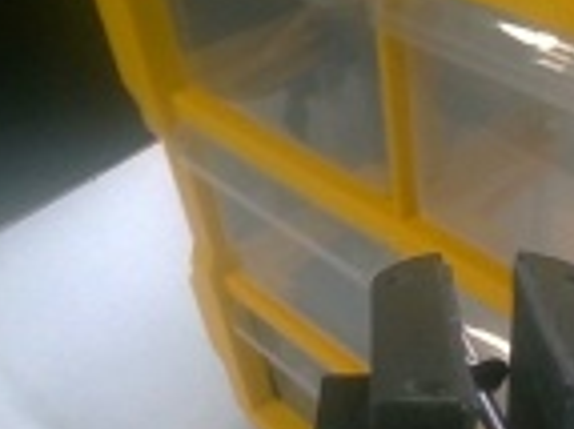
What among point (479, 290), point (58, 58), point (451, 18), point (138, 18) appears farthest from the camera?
point (58, 58)

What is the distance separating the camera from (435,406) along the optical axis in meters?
0.077

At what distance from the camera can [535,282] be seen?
0.099 metres

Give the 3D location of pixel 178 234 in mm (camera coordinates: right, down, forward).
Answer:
(-73, 15, 619)

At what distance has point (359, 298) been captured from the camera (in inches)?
12.52

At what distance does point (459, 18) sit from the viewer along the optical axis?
0.195 meters

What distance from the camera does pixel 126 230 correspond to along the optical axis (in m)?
0.630

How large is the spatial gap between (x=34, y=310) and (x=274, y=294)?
0.258 metres

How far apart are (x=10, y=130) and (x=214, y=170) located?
36.6 cm

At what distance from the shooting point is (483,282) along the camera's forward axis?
0.240 metres

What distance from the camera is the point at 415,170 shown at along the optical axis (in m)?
0.250

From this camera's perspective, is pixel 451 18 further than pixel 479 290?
No

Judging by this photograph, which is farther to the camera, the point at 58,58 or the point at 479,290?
the point at 58,58

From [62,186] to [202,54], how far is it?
40.8 centimetres

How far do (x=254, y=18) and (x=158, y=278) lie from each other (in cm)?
33.3

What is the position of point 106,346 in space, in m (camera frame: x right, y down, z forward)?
(-0.109, 0.082, 0.547)

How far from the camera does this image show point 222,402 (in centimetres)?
49.8

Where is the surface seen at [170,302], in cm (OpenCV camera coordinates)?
(-7.2, 5.7, 56.9)

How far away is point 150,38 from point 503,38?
0.174 metres

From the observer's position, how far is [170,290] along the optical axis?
578mm

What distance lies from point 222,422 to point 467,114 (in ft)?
1.025

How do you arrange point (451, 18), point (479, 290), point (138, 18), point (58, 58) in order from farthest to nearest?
point (58, 58)
point (138, 18)
point (479, 290)
point (451, 18)
